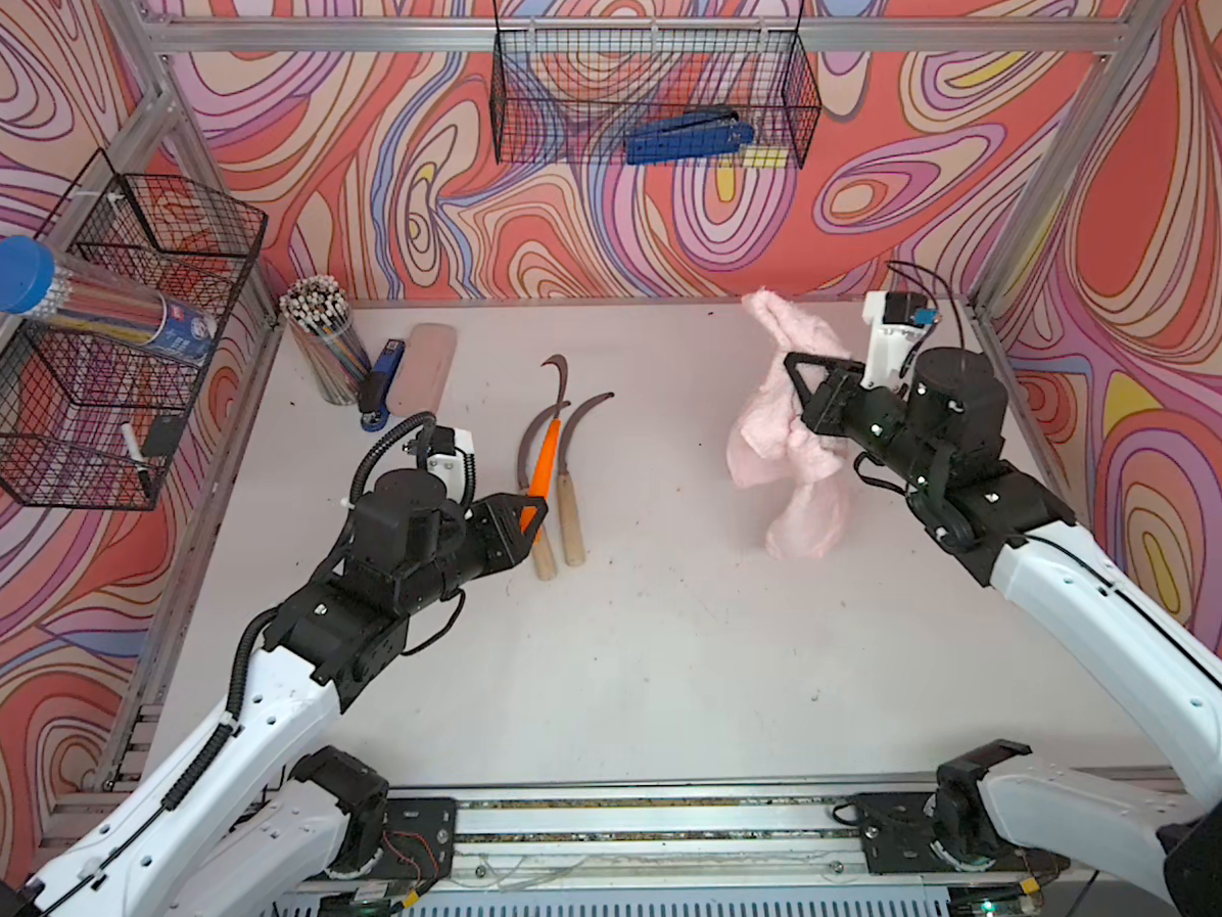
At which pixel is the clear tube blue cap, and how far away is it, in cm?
(19, 275), 63.5 cm
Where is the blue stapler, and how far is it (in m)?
(390, 352), 1.117 m
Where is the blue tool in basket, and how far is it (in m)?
(724, 133), 0.875 m
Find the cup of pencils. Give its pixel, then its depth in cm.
(317, 312), 96.6 cm
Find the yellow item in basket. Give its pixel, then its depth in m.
(756, 158), 0.860 m
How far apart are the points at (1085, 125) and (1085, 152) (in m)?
0.039
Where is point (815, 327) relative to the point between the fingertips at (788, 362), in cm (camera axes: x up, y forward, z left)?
3.5, -1.6, -2.4
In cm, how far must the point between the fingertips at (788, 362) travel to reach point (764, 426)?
7.8
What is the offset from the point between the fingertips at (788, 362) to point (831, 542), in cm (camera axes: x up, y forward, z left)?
-19.2, 3.1, -5.4
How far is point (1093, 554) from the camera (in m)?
0.520
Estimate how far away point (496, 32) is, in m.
0.880
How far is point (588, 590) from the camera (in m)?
0.929
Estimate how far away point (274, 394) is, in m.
1.116
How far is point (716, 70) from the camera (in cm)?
98.8
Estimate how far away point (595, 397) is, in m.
1.106
